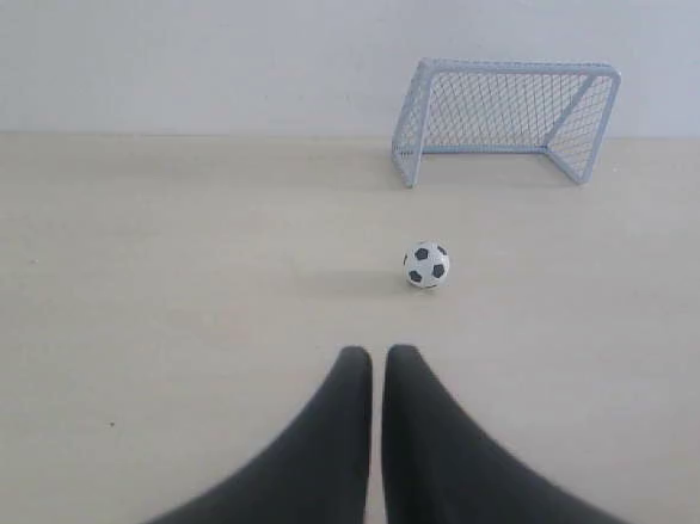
the ball ahead of fingertips along the gripper's axis (cm)	30.2
L/R of the ball w.r.t. gripper	right
